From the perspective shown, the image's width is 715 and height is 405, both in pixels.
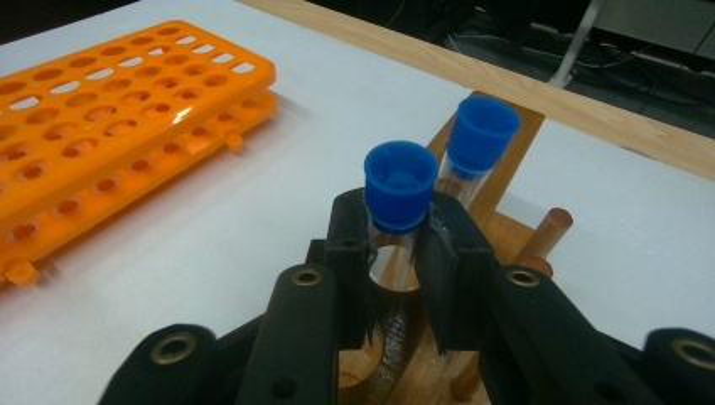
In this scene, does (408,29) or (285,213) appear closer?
(285,213)

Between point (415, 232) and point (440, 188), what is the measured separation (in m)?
0.02

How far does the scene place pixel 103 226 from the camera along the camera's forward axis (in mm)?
222

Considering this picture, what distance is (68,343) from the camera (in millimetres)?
176

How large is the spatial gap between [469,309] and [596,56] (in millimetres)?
2047

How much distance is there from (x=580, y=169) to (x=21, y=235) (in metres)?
0.35

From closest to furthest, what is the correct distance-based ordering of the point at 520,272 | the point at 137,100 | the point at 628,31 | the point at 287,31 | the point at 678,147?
the point at 520,272
the point at 137,100
the point at 678,147
the point at 287,31
the point at 628,31

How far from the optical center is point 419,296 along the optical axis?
88 millimetres

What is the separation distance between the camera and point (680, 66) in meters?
1.60

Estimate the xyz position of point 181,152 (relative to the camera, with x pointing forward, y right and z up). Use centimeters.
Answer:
(23.5, -11.3, 3.2)

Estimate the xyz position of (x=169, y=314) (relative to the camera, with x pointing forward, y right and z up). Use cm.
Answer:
(18.6, -9.6, -5.8)

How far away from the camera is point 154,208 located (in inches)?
9.13

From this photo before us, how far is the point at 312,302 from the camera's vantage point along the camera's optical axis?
0.206 feet

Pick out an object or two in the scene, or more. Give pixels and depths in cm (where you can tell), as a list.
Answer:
- wooden rack (505, 169)
- blue-capped tube (398, 184): 7.4 cm

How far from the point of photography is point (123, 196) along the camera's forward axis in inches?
8.37

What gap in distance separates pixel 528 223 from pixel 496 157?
0.504 ft

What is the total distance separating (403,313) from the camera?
0.09 meters

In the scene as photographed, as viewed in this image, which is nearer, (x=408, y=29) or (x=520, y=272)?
(x=520, y=272)
